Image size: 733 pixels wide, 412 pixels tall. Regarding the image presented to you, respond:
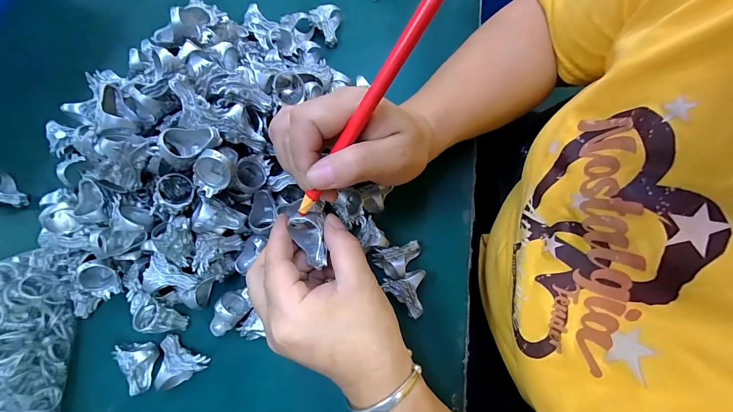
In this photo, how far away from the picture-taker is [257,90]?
0.795 ft

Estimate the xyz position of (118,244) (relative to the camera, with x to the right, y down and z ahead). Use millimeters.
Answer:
(-186, 29, 243)

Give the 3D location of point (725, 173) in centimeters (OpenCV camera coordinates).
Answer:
(15.5, -1.4, 14.0)

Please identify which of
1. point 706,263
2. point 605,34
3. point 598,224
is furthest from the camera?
point 605,34

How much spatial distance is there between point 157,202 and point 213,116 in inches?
2.71

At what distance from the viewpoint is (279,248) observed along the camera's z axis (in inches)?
7.98

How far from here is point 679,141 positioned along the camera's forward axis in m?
0.156

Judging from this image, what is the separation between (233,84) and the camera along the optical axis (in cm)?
23.4

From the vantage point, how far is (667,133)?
0.524 feet

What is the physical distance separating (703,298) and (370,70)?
30.3 cm

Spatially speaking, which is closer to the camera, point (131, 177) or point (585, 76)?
point (131, 177)

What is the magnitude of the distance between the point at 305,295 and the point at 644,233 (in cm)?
18.2

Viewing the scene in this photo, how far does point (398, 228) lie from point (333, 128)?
135mm

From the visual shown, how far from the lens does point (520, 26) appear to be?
26.4 centimetres

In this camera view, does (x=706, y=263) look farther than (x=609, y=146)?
No

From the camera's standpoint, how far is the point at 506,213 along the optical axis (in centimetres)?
28.5

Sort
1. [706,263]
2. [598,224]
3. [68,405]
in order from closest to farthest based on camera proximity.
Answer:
1. [706,263]
2. [598,224]
3. [68,405]

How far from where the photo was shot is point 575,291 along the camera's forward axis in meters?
0.190

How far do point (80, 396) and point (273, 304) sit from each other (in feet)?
0.694

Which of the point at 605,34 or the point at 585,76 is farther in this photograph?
the point at 585,76

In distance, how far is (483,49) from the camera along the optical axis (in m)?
0.264

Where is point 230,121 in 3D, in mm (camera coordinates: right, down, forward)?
(-95, -59, 226)

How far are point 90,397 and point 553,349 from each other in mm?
340
